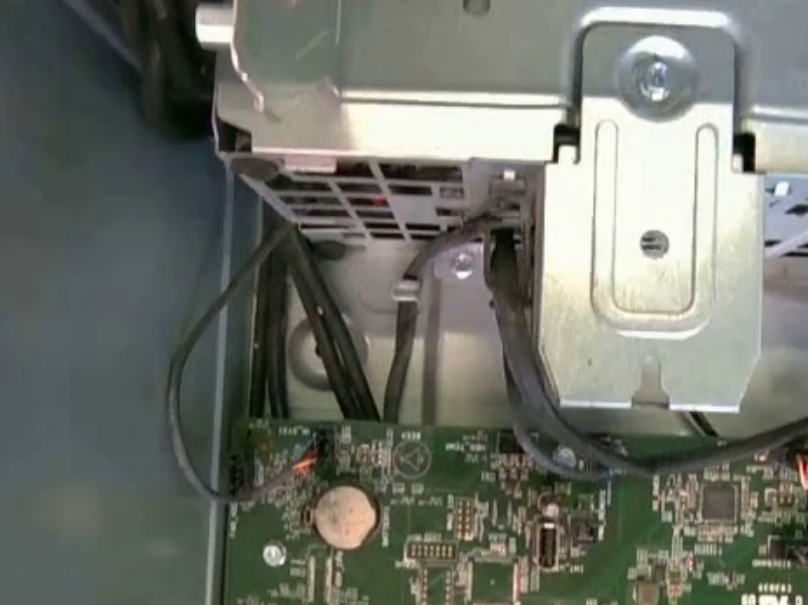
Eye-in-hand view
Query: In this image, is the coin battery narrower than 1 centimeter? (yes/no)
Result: No.
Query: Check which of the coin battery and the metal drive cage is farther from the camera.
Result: The coin battery.
